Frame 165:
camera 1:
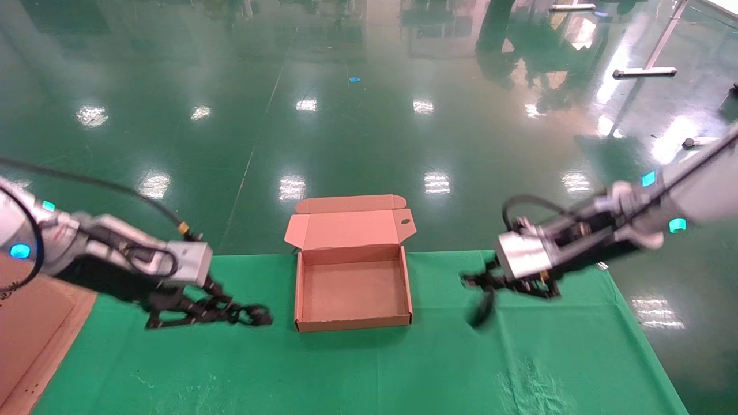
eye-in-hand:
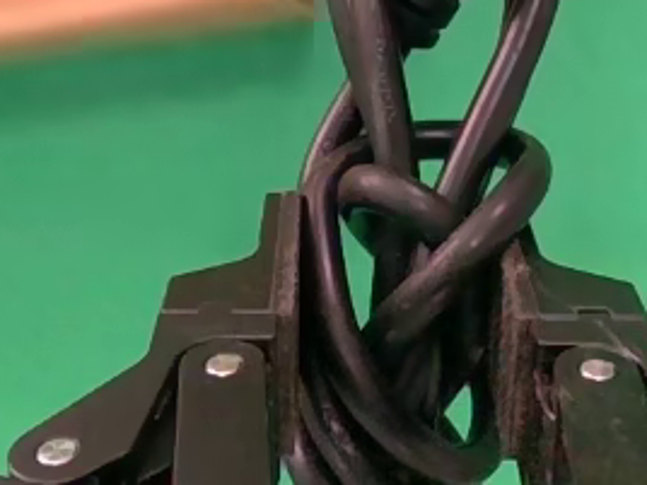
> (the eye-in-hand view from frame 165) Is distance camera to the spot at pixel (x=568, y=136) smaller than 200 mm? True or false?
False
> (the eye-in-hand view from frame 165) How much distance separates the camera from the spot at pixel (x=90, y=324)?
401 mm
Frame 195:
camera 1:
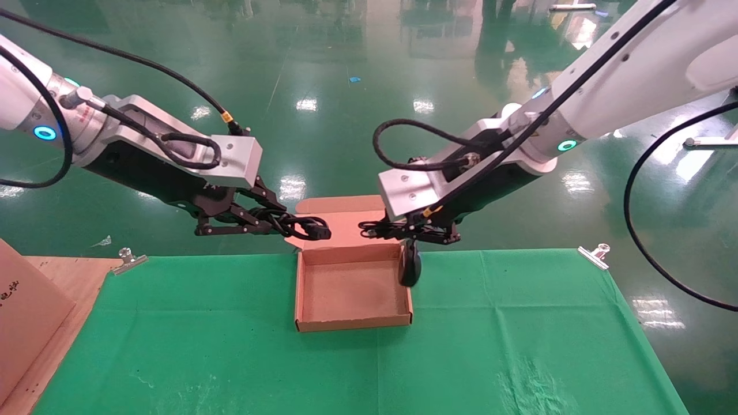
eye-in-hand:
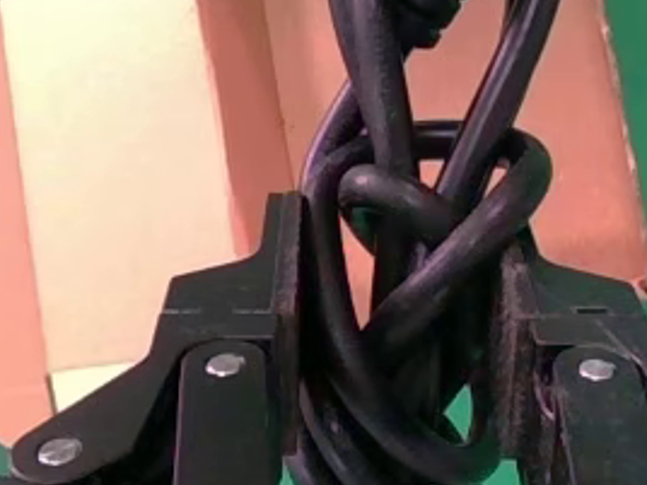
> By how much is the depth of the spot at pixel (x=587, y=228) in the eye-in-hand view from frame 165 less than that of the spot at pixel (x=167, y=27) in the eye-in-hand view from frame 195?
164 mm
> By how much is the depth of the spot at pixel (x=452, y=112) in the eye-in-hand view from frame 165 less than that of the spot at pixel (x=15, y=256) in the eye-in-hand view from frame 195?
232 mm
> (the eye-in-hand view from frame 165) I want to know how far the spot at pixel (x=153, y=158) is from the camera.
392 mm
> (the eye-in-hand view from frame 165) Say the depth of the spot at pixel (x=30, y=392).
407 mm
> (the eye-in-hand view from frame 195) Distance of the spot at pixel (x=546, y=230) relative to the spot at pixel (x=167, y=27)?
213 mm
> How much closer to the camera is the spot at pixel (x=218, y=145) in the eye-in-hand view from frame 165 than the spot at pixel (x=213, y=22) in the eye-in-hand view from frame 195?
130 mm
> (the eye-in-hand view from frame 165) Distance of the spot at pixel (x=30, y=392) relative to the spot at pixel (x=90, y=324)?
37 mm
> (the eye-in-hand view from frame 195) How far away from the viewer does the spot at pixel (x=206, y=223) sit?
524 mm
